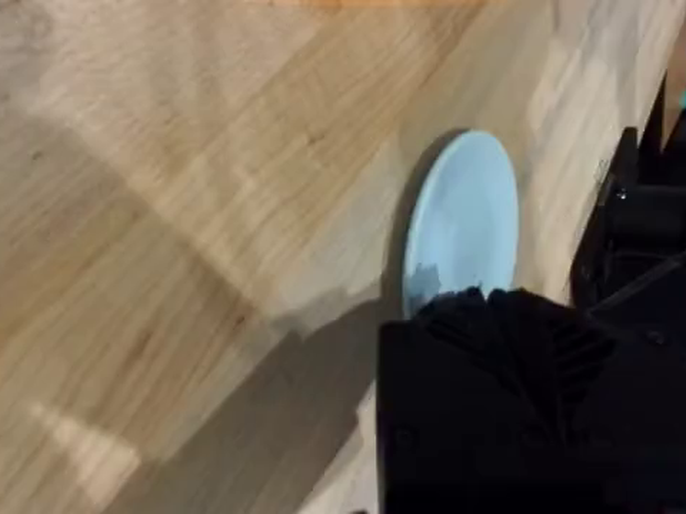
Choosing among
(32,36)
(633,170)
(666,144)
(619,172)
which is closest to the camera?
(32,36)

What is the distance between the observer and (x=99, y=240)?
0.111m

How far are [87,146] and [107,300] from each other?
0.032 m

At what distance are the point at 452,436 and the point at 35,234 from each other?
0.326ft

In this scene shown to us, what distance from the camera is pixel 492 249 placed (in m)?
0.263

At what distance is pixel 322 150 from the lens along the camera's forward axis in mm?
161

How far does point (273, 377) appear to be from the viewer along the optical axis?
157 mm

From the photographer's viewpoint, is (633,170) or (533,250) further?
(633,170)

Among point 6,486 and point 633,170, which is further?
point 633,170

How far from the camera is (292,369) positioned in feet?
0.536

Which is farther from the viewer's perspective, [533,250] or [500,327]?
[533,250]

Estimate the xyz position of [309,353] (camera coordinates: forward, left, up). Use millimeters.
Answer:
(169, 11, -31)

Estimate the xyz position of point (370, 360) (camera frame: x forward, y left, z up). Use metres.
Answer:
(0.198, -0.011, -0.040)

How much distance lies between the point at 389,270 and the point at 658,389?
0.098 metres

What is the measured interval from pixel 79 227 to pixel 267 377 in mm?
71

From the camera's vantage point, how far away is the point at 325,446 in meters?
0.183

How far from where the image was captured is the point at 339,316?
7.03 inches

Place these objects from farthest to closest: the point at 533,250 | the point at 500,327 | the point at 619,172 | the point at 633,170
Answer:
the point at 633,170, the point at 619,172, the point at 533,250, the point at 500,327

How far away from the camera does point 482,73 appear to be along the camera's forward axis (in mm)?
240

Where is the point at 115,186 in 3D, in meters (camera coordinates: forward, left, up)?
(0.112, 0.048, 0.015)

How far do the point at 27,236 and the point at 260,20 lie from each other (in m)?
0.078

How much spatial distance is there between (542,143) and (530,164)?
0.87 inches

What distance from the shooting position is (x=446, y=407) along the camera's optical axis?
0.431ft
